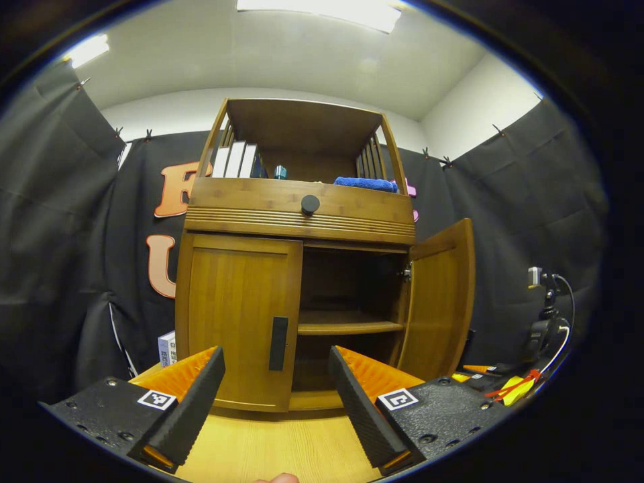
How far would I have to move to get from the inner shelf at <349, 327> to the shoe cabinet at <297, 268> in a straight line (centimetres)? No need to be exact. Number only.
22
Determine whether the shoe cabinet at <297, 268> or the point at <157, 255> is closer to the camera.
shoe cabinet at <297, 268>
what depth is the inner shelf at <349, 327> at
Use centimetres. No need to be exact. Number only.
49
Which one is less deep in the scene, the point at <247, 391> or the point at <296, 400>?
point at <247, 391>
